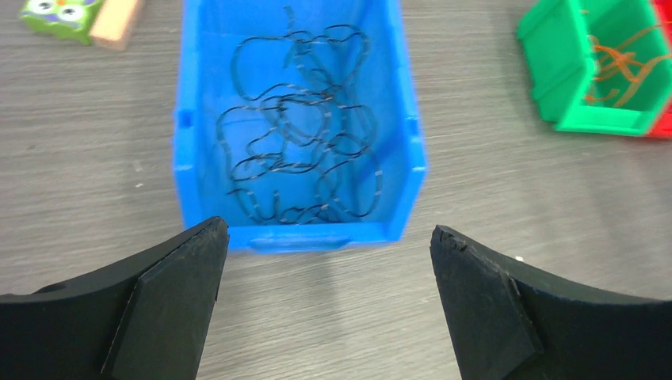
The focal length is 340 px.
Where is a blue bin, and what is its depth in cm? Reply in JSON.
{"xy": [265, 66], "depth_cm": 34.3}
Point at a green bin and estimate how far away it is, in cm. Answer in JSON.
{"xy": [556, 27], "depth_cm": 38.8}
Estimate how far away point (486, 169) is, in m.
0.368
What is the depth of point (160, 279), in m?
0.092
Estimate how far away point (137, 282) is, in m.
0.082
